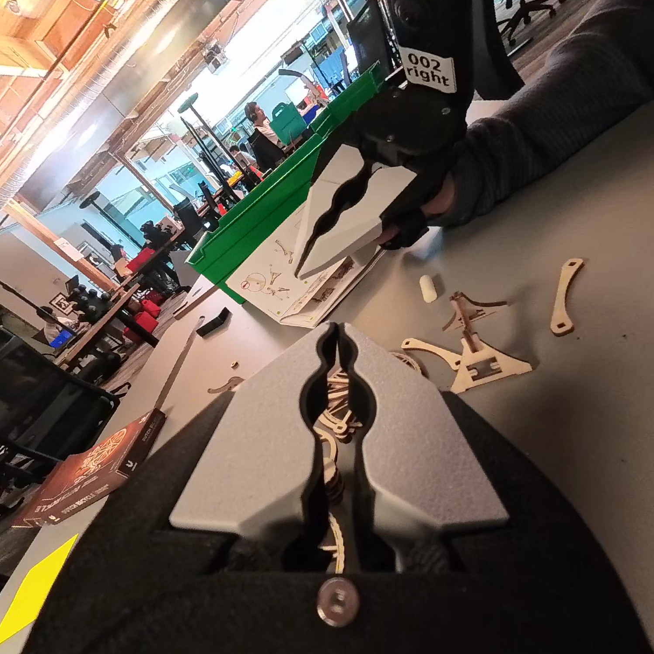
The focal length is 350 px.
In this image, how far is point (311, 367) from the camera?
10.5 centimetres

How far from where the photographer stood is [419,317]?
0.256 metres

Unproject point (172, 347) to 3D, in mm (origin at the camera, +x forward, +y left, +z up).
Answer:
(694, 295, -46)

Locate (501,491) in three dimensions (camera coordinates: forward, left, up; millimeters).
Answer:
(65, -35, -33)

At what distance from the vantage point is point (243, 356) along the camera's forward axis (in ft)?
1.392

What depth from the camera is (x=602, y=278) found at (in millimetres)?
180

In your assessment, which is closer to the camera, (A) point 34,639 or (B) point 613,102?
(A) point 34,639

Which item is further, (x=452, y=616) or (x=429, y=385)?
(x=429, y=385)

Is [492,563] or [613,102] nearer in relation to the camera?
[492,563]

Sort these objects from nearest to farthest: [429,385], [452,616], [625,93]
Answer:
[452,616]
[429,385]
[625,93]

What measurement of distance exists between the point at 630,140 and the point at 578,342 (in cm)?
18.7

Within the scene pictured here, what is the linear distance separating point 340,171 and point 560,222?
0.151 meters

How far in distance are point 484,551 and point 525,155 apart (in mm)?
305

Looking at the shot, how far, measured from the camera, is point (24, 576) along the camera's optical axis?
36.4 cm

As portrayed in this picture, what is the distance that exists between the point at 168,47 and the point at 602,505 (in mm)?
6904

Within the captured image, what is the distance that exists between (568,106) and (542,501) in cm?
31.1

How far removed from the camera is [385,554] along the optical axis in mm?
143

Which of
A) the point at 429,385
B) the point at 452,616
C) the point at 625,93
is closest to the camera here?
the point at 452,616

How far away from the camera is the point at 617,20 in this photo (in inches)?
10.02

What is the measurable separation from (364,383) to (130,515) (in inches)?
2.44

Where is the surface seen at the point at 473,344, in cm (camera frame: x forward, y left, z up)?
(17.0, -7.3, -1.0)

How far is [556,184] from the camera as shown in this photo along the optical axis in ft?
0.885

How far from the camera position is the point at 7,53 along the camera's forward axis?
4417 millimetres
